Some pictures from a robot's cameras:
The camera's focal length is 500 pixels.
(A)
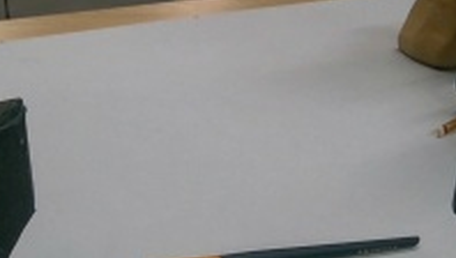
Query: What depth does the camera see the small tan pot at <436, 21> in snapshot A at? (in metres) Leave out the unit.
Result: 0.473
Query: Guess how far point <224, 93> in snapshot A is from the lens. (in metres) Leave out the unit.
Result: 0.385
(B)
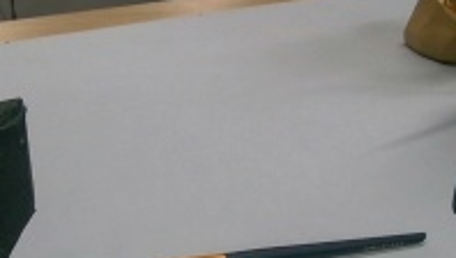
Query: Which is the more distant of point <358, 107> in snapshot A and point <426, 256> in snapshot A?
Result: point <358, 107> in snapshot A
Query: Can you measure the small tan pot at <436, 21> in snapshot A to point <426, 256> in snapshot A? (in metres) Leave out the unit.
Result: 0.281
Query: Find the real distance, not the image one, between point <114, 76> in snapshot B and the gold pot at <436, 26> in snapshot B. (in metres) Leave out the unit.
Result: 0.300
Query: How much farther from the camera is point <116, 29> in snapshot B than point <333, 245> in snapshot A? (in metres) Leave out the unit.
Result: 0.208
